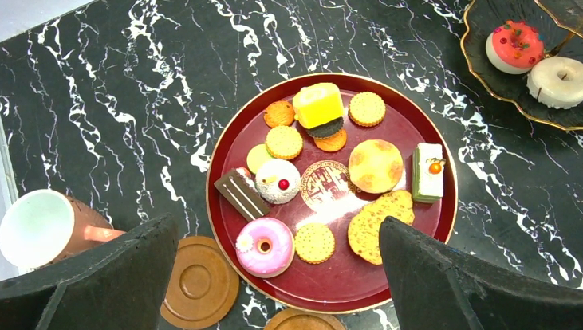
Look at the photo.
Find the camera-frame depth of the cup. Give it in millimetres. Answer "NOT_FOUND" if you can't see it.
I'd say 351 millimetres.
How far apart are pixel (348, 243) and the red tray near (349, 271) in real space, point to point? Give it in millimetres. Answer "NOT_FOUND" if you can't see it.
Somewhere around 33 millimetres.
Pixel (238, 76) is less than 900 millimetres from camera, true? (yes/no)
yes
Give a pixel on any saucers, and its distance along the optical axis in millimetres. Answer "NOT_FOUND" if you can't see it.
(199, 280), 410 millimetres
